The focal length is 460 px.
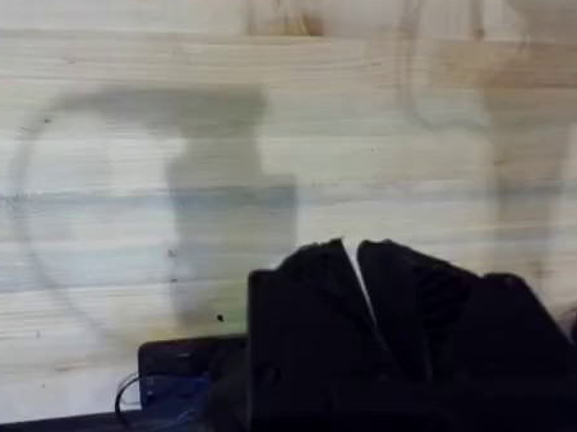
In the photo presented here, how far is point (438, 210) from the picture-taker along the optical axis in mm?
500

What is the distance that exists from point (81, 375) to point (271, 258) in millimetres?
217

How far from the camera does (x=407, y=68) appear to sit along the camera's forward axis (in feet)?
1.52

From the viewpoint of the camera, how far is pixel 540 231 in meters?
0.54

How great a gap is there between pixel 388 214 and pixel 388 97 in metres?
0.12

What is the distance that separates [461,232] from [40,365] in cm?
44.4

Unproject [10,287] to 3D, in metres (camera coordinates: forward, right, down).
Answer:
(0.403, -0.253, 0.065)

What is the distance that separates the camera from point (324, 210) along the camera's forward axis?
46.8 cm

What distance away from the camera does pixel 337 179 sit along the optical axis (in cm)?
46.5

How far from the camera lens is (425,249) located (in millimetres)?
505

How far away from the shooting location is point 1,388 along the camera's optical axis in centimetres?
41.6

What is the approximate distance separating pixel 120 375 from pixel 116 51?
305 millimetres

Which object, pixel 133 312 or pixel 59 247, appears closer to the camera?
pixel 59 247

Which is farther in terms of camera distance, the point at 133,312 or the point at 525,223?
the point at 525,223

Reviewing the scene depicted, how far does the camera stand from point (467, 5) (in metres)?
0.47

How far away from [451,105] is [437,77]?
0.03m

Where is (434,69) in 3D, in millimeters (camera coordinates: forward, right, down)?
(471, 142, -144)

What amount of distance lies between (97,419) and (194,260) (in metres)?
0.19

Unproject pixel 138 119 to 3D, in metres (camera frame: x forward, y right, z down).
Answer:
(0.407, -0.135, -0.087)

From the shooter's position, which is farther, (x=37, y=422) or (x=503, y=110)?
(x=503, y=110)

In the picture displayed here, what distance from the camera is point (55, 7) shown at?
375 mm

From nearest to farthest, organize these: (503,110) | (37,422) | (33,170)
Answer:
(33,170), (37,422), (503,110)

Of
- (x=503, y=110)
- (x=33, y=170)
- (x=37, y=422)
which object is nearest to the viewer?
(x=33, y=170)
